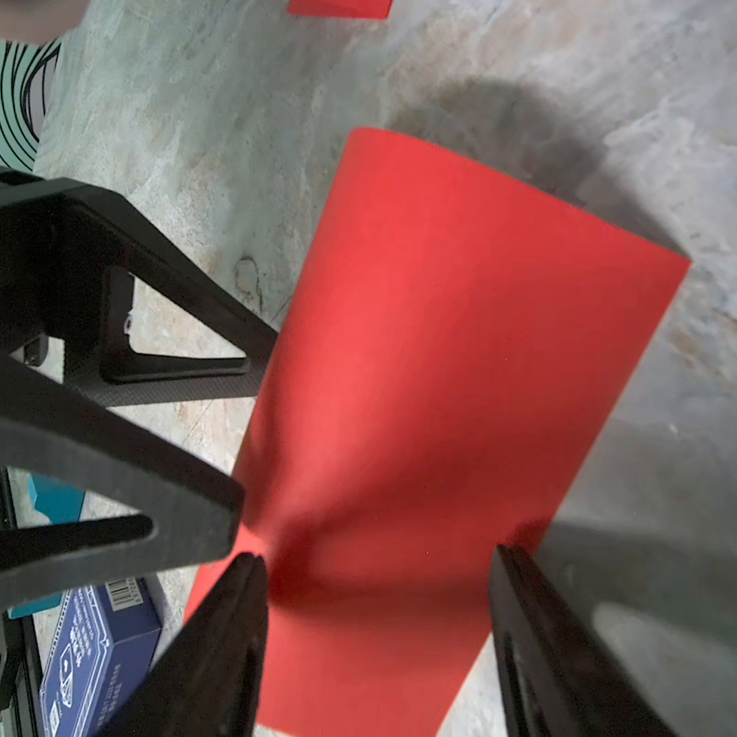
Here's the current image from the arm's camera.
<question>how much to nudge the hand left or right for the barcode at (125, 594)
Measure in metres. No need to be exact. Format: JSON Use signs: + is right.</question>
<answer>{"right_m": -0.11}</answer>
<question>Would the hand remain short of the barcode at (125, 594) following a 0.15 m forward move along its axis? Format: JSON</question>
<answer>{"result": false}</answer>
